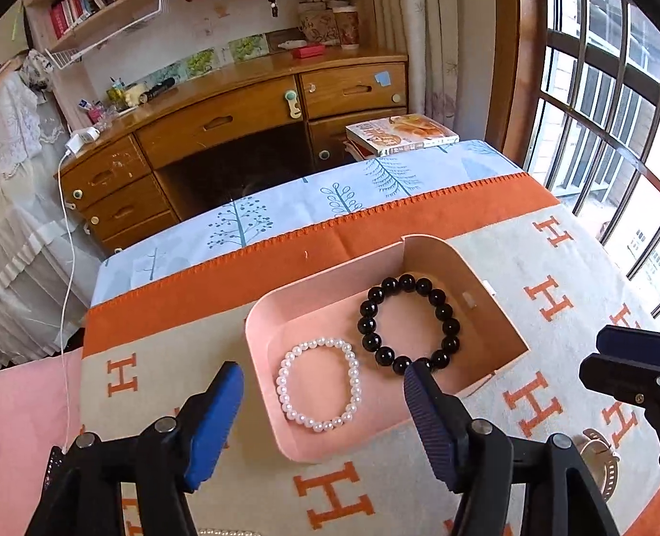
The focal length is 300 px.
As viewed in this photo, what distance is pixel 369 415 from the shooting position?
196mm

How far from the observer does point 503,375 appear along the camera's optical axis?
0.652 ft

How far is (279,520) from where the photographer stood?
0.493ft

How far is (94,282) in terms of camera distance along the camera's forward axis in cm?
88.3

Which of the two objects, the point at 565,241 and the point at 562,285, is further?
the point at 565,241

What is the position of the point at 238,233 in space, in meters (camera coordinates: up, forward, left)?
(0.043, 0.344, 0.109)

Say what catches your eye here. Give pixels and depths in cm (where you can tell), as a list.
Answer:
- book (401,133): 66.6 cm
- pink tray (269,322): 23.5 cm
- black bead bracelet (411,325)
- white pearl bracelet (320,385)

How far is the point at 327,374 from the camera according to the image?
22.0 cm

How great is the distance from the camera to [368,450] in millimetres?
180

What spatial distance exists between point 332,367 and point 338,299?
0.062 metres

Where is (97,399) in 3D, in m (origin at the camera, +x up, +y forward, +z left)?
(-0.135, 0.218, 0.247)

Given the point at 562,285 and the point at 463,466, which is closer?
the point at 463,466

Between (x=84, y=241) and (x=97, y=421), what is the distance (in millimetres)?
981

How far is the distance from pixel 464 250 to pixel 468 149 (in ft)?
0.780

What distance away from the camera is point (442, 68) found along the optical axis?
0.713m

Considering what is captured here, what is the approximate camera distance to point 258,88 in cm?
69.3

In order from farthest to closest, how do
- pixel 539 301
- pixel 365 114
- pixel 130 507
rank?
pixel 365 114 > pixel 539 301 > pixel 130 507

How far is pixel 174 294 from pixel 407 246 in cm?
24.6
